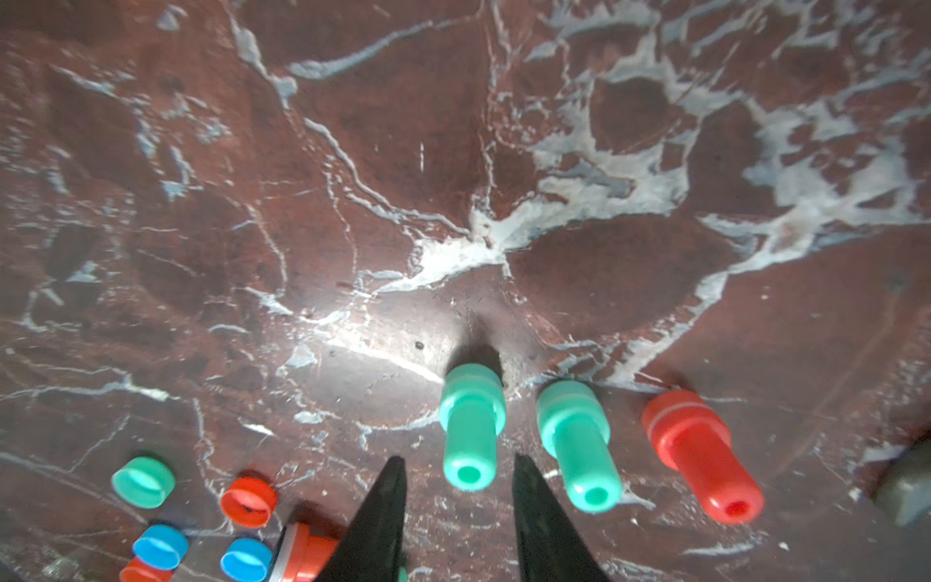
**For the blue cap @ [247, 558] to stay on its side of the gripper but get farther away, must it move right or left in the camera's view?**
left

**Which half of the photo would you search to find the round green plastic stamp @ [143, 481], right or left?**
left

